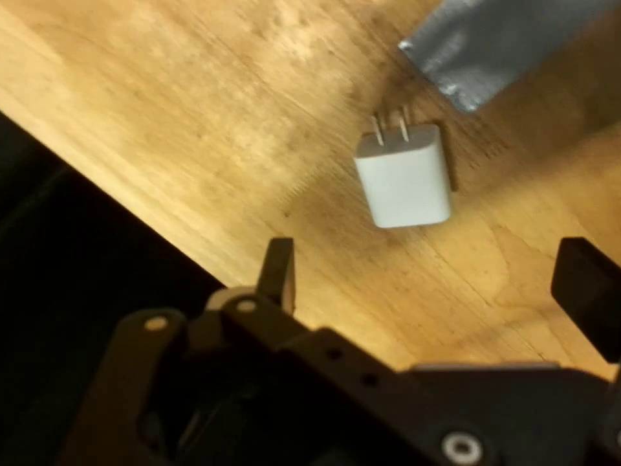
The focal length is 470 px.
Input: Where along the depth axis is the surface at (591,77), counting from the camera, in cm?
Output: About 20.0 cm.
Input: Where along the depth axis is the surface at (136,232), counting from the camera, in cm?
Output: About 35.9 cm.
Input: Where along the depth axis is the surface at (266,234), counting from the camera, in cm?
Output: About 31.6 cm.
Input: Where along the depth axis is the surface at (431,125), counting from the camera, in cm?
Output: About 23.5 cm.
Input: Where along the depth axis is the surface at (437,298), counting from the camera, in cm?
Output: About 30.3 cm.
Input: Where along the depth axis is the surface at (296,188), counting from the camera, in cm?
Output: About 28.6 cm.
